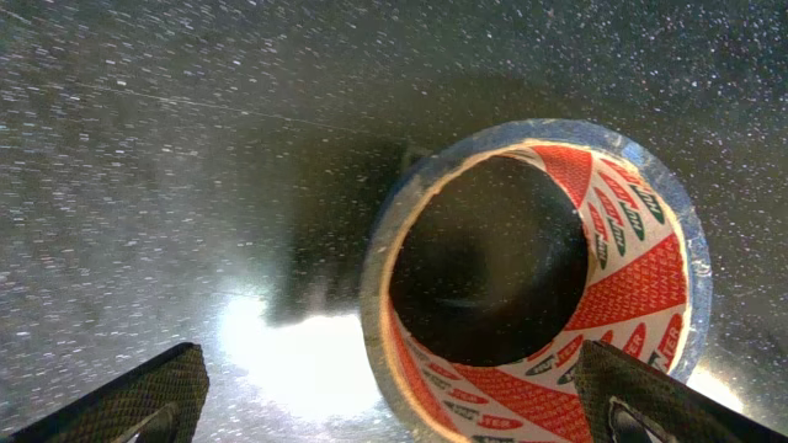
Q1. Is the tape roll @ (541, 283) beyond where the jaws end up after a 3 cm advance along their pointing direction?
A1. Yes.

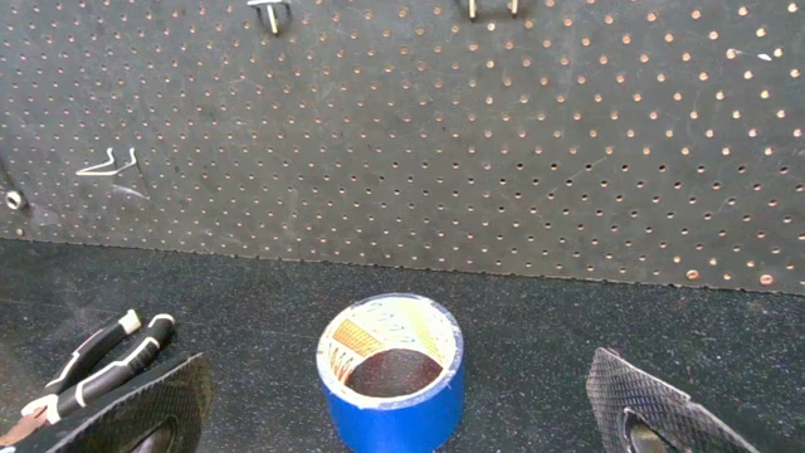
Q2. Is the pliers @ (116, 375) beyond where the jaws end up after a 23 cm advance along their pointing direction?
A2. No.

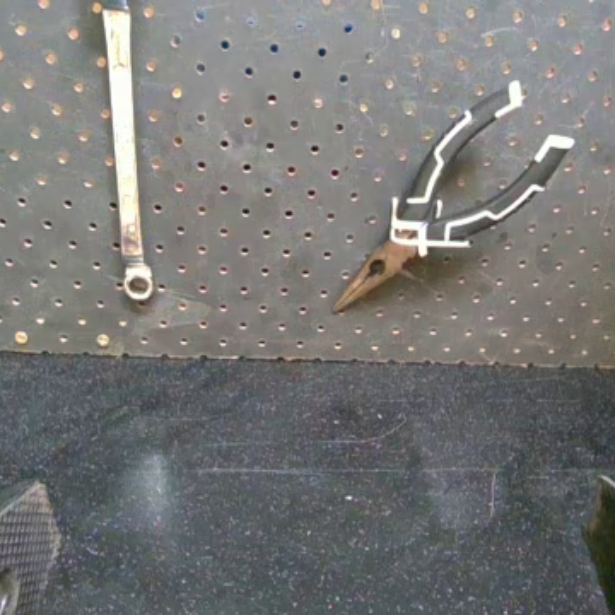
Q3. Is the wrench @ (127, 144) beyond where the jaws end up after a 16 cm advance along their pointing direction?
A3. Yes.

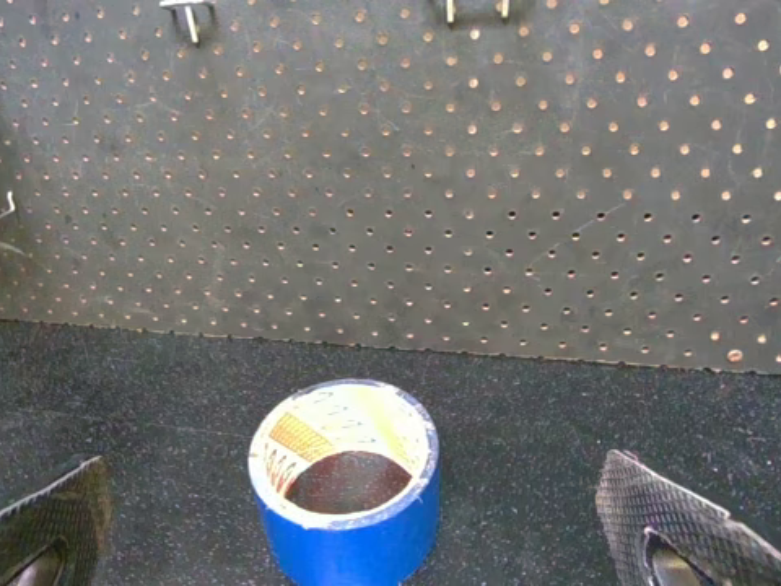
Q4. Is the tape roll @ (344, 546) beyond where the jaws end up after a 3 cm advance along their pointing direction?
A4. Yes.

